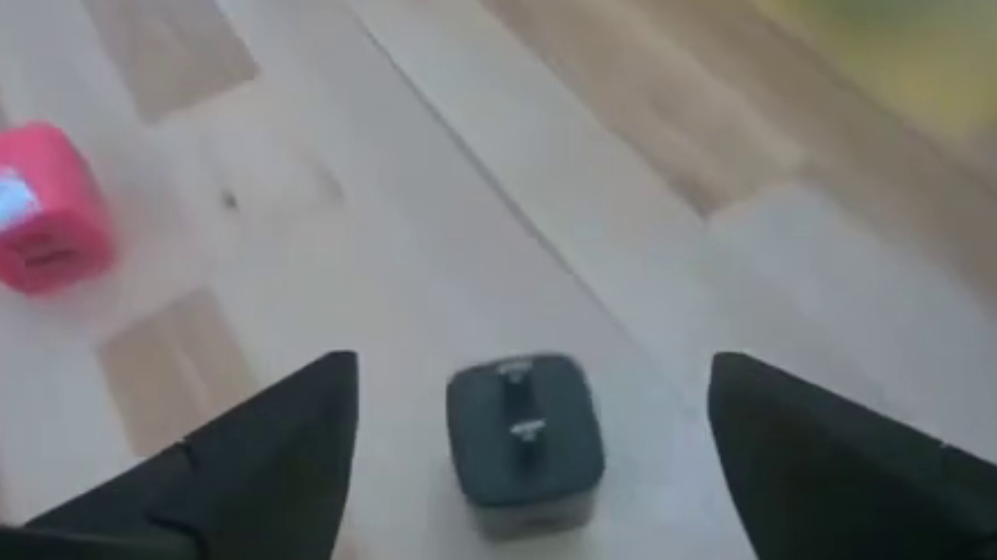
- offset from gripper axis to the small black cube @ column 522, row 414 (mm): right by 2 / down by 33
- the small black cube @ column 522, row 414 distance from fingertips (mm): 52
